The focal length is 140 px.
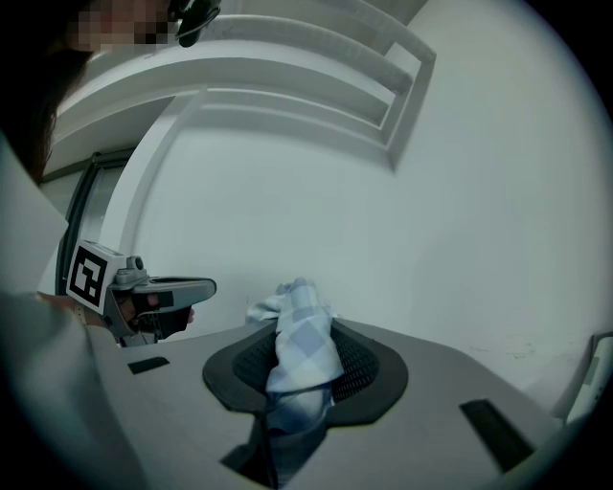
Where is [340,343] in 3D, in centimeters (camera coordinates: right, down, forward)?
(2.2, 6.5, 8.4)

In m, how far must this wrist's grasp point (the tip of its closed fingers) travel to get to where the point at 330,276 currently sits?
0.302

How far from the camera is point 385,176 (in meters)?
0.577

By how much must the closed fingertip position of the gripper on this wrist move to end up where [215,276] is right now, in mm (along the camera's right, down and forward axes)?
(-212, 21, 203)

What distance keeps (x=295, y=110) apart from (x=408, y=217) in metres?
0.688

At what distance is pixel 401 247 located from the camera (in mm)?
506

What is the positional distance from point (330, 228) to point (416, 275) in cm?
38.6

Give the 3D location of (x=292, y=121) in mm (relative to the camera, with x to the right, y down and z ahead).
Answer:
(-63, -516, 492)

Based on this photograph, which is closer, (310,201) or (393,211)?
(310,201)

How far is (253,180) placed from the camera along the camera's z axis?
1.279 ft

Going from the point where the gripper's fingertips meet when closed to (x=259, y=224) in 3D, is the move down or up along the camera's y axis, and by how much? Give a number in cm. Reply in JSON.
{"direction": "up", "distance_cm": 10.8}

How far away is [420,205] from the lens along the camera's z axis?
18.74 inches

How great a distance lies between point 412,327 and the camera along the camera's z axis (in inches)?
17.11

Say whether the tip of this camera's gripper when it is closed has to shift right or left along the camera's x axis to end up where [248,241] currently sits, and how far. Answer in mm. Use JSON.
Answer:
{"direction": "left", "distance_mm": 143}

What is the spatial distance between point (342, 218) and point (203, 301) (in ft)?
1.475

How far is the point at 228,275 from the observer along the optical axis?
0.319 m

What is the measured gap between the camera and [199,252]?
308 millimetres

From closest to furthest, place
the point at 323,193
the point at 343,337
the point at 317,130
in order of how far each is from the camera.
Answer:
the point at 343,337, the point at 323,193, the point at 317,130

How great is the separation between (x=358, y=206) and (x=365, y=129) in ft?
1.736

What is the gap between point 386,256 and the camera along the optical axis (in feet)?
1.555

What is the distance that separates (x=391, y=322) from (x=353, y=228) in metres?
0.352

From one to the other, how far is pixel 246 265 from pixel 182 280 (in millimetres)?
191

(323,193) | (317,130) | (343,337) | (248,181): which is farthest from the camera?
(317,130)

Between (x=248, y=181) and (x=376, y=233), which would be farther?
(x=376, y=233)

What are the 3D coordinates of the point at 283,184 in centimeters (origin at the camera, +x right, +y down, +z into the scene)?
(-7.2, -18.5, 41.7)

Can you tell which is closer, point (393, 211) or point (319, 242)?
point (319, 242)

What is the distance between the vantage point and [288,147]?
1.488 feet
